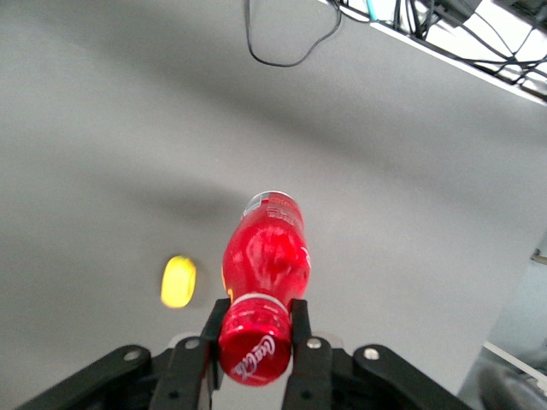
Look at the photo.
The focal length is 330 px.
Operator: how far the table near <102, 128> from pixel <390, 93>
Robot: roughly 0.444m
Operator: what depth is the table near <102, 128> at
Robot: 0.499m from the camera.
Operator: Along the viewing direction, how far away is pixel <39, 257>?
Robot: Approximately 0.526m.
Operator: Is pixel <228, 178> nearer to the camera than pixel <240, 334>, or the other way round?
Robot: Pretty sure it's pixel <240, 334>.
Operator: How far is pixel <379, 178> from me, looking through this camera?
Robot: I'd estimate 0.527m.
